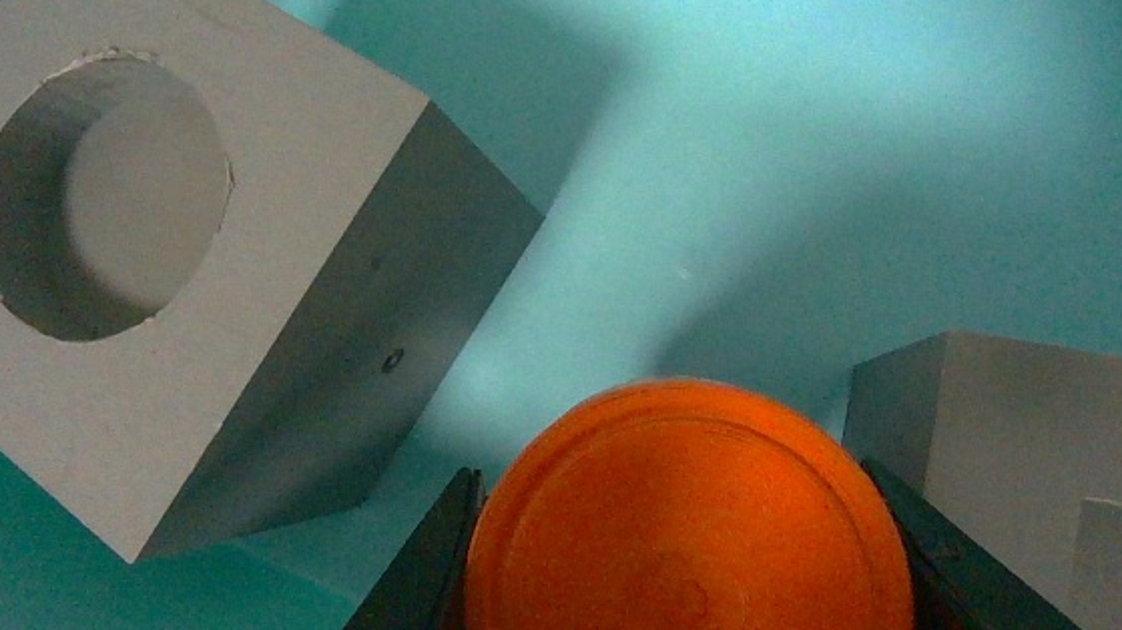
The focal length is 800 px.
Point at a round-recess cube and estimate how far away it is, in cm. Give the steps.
Position in the image: (185, 313)
Edge pixels: (27, 472), (318, 35)
Apparent span = √((318 - 27)² + (472 - 35)²) = 525 px
Physical span ≈ 9.0 cm
Depth = focal length · physical span / apparent span = 800 · 9.0 / 525 = 13.7 cm
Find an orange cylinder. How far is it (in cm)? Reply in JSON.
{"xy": [687, 596], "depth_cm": 8.2}
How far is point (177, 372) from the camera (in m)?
0.133
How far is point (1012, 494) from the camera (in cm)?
10.8
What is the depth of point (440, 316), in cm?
18.3
